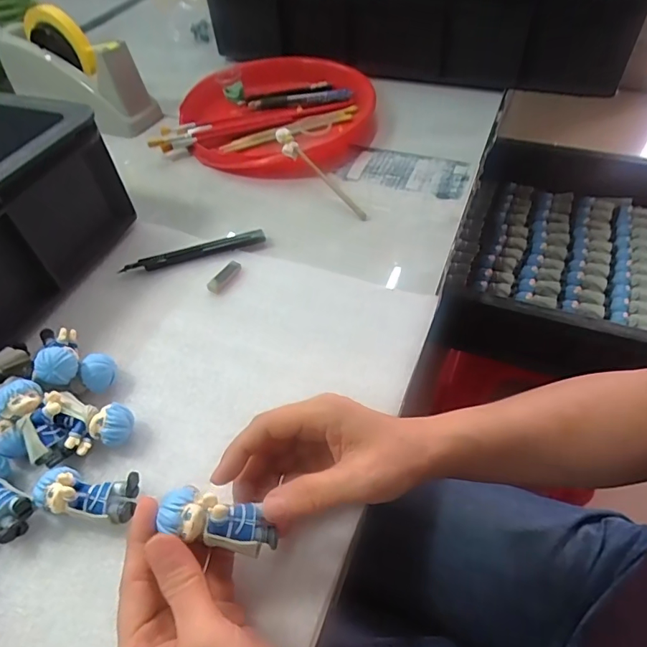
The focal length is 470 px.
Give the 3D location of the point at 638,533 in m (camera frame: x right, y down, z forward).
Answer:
(0.291, 0.194, 0.430)

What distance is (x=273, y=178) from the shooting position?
55.2cm

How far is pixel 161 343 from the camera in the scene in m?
0.388

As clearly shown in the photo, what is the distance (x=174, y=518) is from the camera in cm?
23.6

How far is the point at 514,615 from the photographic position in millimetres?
403

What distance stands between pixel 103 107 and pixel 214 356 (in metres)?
0.442

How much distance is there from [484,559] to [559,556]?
0.065m

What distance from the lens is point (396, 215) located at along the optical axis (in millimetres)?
487

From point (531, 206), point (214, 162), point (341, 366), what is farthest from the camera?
point (531, 206)

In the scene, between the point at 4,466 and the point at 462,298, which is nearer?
the point at 4,466

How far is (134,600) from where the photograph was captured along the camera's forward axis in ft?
0.719

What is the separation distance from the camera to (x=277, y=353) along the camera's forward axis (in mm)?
376

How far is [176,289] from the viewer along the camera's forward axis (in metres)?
0.424

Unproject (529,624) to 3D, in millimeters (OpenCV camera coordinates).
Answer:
(177, 258, 400)

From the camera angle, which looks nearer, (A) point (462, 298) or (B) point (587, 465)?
(B) point (587, 465)

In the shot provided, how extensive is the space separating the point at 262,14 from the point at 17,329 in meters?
0.696

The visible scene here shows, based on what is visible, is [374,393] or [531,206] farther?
[531,206]

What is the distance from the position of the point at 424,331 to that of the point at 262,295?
14.7 centimetres

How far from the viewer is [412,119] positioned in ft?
2.104

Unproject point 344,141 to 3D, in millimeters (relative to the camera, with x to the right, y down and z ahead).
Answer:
(26, -227, 581)

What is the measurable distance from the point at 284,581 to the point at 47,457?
178mm

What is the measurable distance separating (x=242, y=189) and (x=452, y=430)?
382mm

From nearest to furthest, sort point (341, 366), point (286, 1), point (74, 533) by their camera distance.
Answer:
1. point (74, 533)
2. point (341, 366)
3. point (286, 1)
